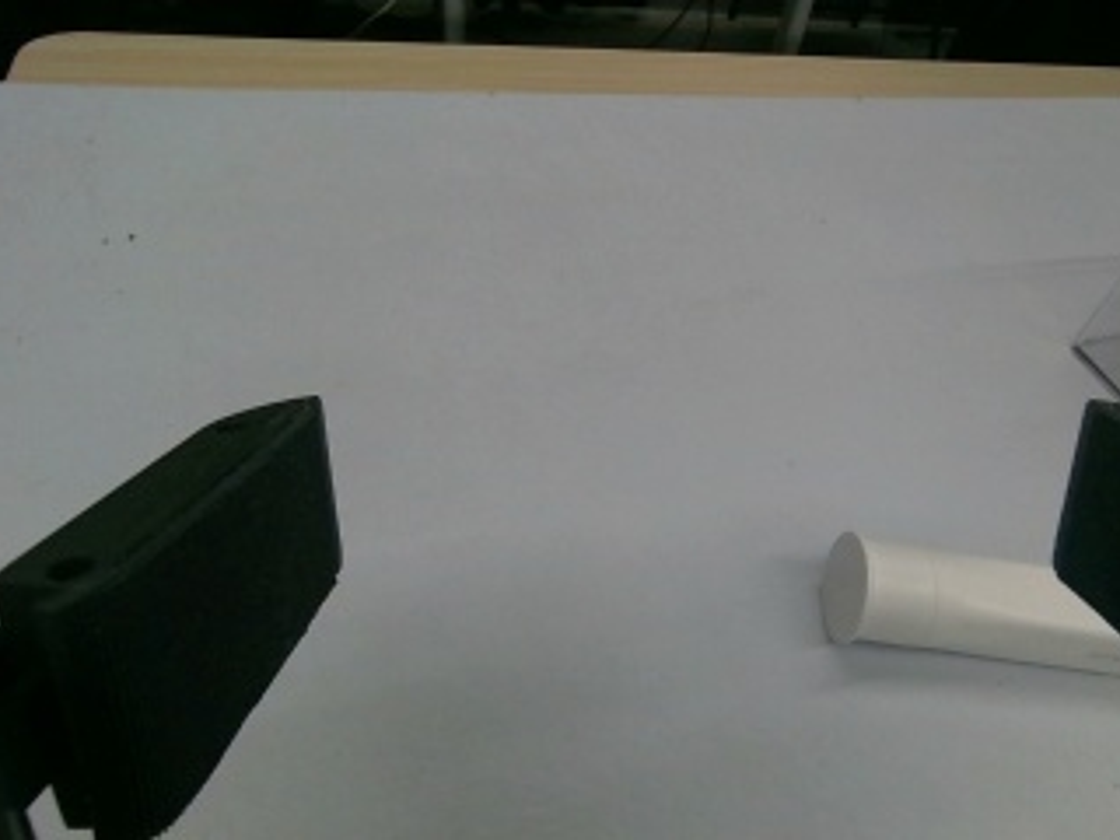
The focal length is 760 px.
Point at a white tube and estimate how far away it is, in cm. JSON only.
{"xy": [908, 596], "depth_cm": 18.2}
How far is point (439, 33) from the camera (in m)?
1.639
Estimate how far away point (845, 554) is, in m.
0.190
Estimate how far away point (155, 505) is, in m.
0.066
